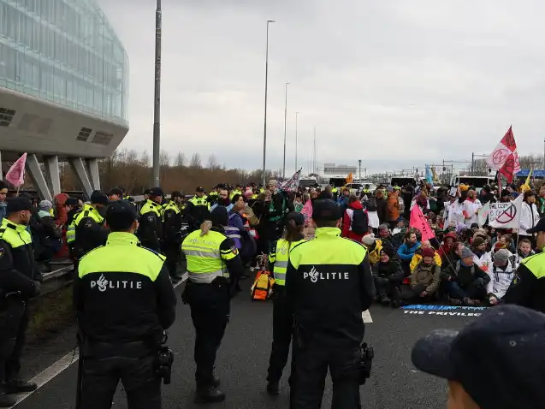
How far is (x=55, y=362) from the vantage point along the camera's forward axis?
789 centimetres

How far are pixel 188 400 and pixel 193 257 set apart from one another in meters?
1.36

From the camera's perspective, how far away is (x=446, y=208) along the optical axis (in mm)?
20120

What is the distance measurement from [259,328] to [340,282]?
16.5 feet

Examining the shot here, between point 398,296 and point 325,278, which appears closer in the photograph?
point 325,278

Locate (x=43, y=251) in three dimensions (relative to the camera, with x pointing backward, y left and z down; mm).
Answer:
(-11816, 3891, 807)

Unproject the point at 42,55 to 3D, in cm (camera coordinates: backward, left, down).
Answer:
(-4965, 1653, -1084)

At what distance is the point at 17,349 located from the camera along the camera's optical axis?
6.87 m

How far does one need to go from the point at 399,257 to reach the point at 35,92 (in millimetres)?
40829

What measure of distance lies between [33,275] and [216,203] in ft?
32.9

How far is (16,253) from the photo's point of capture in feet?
21.4

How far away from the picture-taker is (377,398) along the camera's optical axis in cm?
638

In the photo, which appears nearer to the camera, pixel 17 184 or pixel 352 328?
pixel 352 328

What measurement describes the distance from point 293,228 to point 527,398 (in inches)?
226

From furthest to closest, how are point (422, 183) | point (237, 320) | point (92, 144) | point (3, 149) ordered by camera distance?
point (92, 144), point (3, 149), point (422, 183), point (237, 320)

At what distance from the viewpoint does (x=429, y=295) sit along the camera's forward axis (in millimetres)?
12148

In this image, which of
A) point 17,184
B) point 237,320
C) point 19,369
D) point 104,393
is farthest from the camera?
point 17,184

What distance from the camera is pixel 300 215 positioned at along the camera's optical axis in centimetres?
716

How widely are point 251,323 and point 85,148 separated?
169 ft

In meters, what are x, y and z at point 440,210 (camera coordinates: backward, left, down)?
(-22.24, -5.75, 0.23)

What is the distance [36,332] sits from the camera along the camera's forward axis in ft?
30.4

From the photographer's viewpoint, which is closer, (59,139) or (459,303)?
(459,303)

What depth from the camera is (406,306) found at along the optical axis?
38.6 feet
